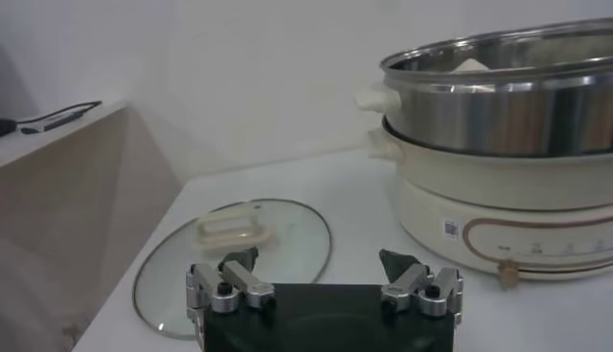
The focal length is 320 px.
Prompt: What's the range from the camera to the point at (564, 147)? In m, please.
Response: About 0.243 m.

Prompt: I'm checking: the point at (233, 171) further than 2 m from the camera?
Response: No.

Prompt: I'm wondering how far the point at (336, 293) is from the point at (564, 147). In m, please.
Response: About 0.221 m.

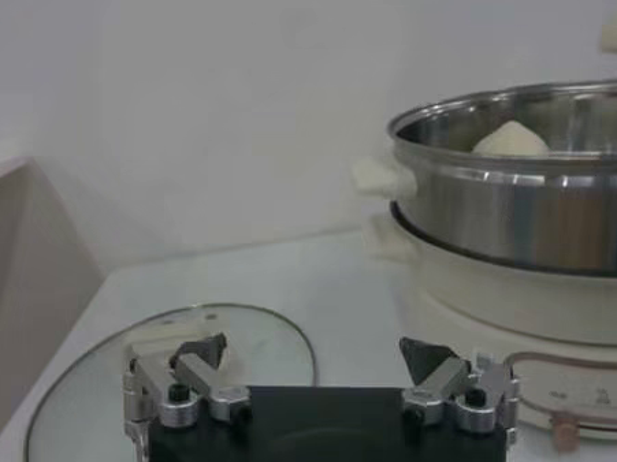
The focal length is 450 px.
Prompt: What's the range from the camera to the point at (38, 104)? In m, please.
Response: About 0.643 m.

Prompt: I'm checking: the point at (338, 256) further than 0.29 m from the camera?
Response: Yes.

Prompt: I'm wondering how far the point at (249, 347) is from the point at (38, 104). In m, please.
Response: About 0.478 m.

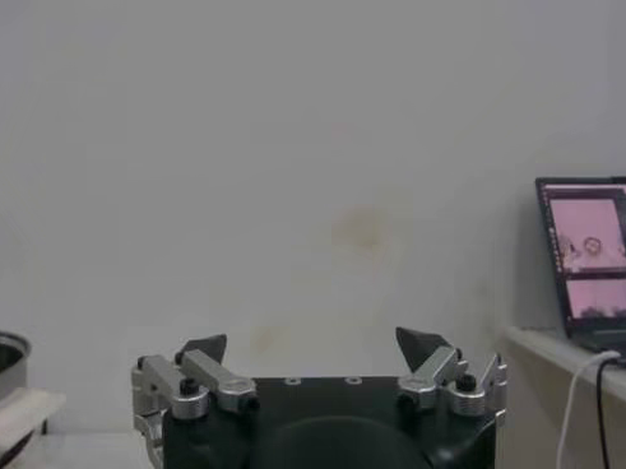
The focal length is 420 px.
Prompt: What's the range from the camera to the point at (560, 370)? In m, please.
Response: About 0.706 m.

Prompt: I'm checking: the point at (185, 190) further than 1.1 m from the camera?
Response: No.

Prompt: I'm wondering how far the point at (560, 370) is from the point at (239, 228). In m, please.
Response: About 0.577 m.

